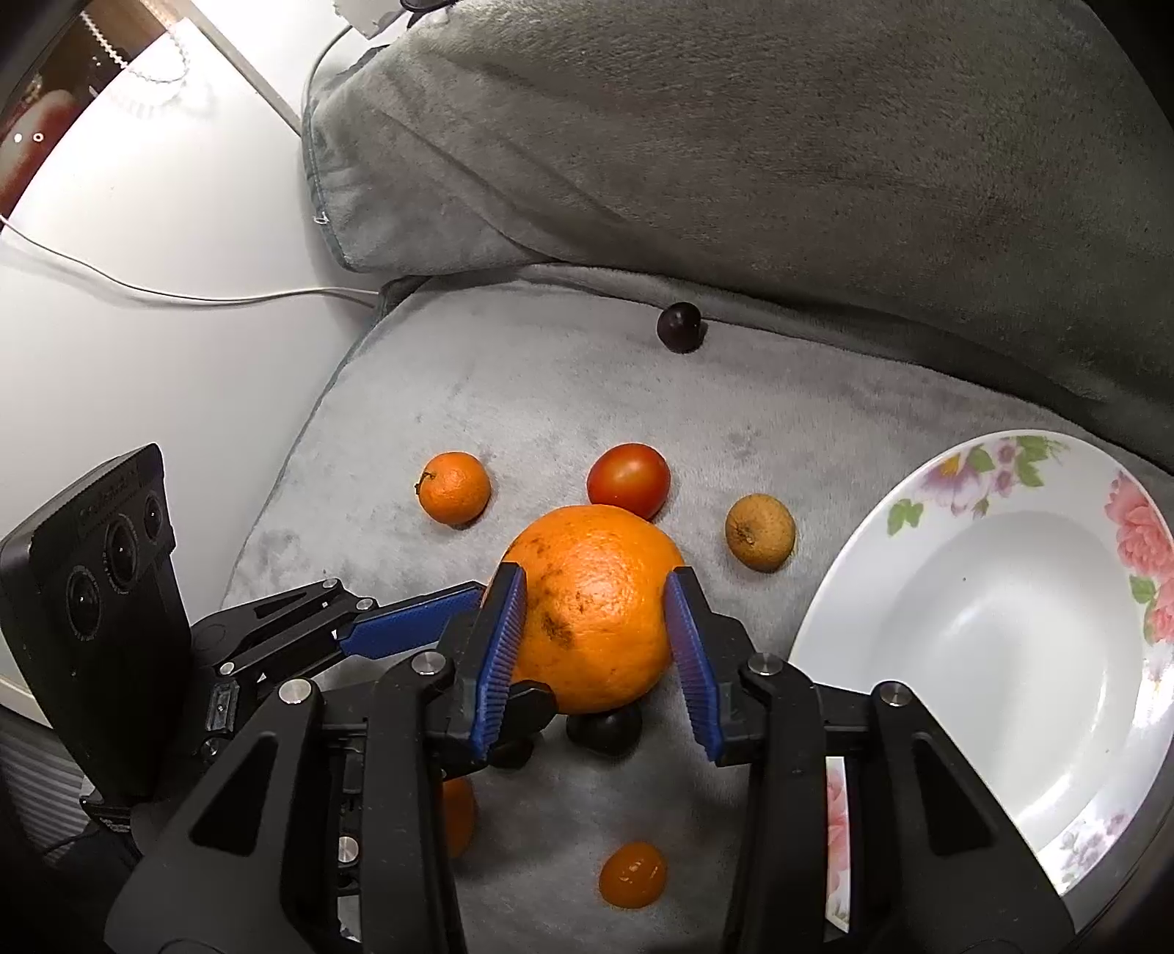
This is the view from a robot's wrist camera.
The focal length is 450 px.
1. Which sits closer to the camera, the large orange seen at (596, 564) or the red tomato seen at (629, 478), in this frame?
the large orange
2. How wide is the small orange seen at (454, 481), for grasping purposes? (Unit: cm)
about 3.5cm
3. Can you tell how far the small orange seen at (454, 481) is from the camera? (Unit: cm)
about 21.1cm
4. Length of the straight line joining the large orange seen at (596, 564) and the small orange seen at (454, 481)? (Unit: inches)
about 4.3in
